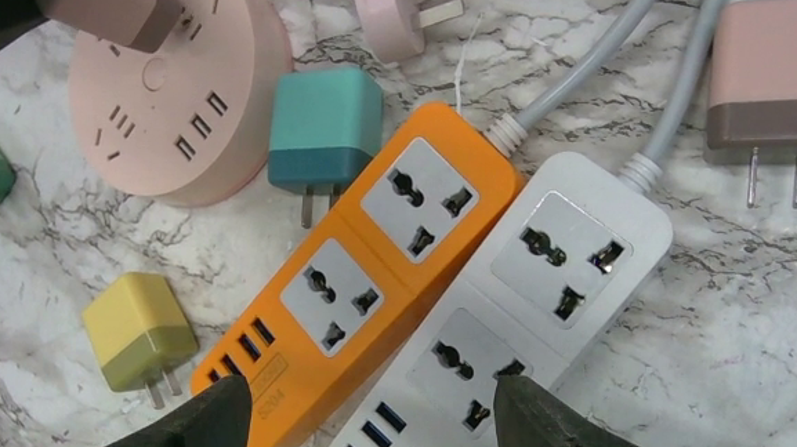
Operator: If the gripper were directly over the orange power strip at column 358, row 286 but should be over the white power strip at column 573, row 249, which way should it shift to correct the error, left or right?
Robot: right
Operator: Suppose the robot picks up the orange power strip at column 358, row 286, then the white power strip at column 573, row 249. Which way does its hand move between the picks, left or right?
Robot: right
